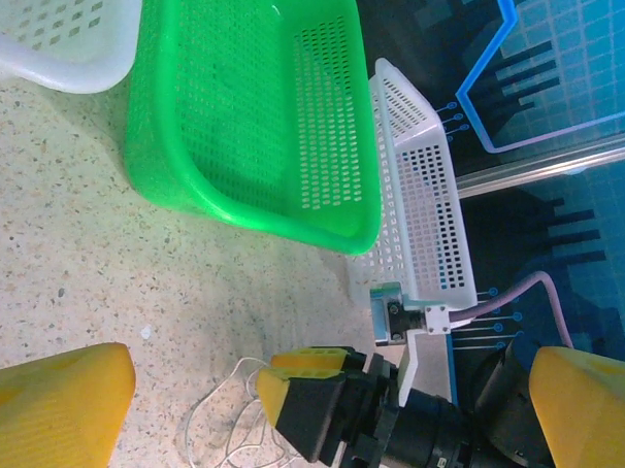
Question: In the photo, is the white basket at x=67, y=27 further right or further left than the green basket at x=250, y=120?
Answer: left

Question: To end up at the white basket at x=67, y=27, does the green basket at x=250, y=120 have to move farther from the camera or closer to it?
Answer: closer

